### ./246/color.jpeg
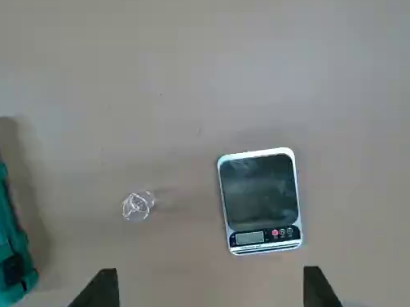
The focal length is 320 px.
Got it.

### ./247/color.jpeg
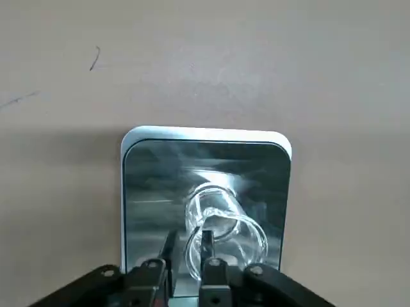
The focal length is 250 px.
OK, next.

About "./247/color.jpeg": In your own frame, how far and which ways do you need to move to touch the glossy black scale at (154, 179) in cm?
3.3 left / 2.9 up / 4.8 forward
